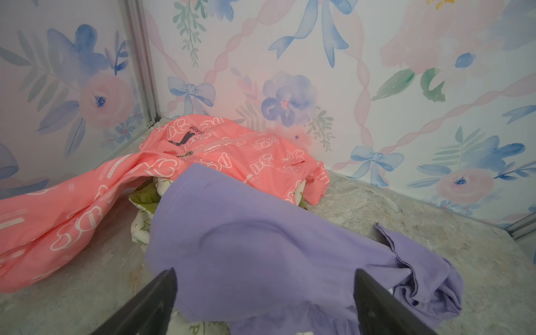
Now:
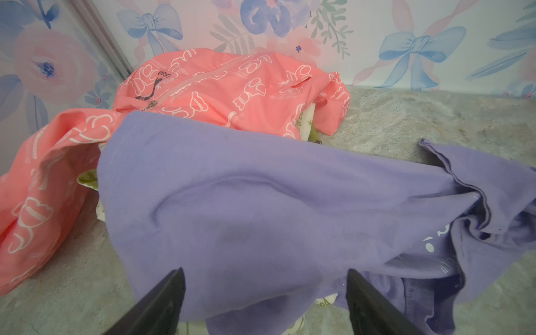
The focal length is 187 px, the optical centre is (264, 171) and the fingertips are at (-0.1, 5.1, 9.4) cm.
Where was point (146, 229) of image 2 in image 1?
[191, 249]
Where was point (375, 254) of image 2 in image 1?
[343, 298]
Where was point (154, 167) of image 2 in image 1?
[208, 206]
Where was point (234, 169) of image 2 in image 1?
[261, 218]
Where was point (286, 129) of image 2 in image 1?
[288, 195]
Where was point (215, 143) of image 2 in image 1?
[248, 197]
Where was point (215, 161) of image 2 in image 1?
[249, 210]
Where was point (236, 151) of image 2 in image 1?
[261, 206]
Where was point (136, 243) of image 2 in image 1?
[181, 259]
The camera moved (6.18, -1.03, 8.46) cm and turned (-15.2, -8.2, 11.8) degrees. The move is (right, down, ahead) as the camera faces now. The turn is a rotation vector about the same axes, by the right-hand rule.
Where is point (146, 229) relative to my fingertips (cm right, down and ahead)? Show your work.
Match in image 1: (191, 249)
Lens distortion: small
Without the rotation = (191, 249) rotated by (15.2, 8.2, -11.8) degrees = (235, 203)
Disparity in x = 235 - 146 = 89 px
Pixels from centre = 235 - 264 = -29 px
Depth = (focal length × move right - pixels from centre × move ahead) / disparity = (187 × 6.18 - (-29) × 8.46) / 89 = (1155.66 - (-245.34)) / 89 = 1401 / 89 = 15.7 cm
Right of the camera ≈ -9.8 cm
Down from the camera ≈ 4.5 cm
Offset = (right, down, depth) - fingertips = (-9.8, 4.5, 15.7) - (-0.1, 5.1, 9.4) = (-9.7, -0.6, 6.3) cm
Between the fingers? no
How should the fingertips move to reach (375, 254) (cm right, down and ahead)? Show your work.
Match in image 1: (343, 298)
Lens distortion: small, but non-square pixels can throw off triangulation
Depth ≈ 17.2 cm
Right of the camera ≈ 10.2 cm
Down from the camera ≈ 7.1 cm
Offset = (right, down, depth) - fingertips = (10.2, 7.1, 17.2) - (-0.1, 5.1, 9.4) = (10.3, 2.0, 7.8) cm
Between the fingers? no
